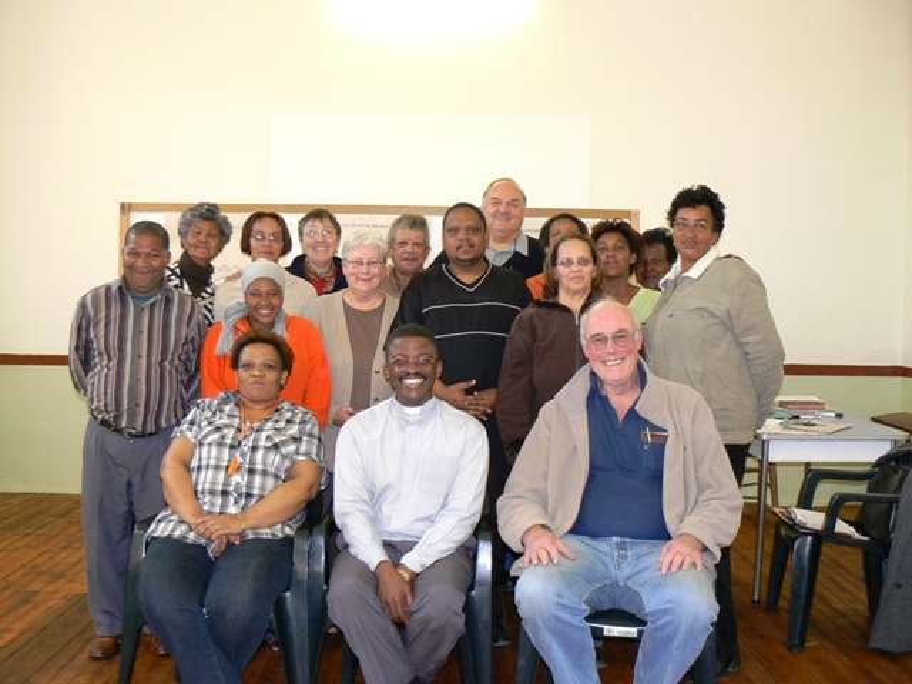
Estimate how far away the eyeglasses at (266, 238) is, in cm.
414.8
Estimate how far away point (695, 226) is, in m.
3.462
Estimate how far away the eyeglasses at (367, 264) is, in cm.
380.9
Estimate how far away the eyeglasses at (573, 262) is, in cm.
358.9
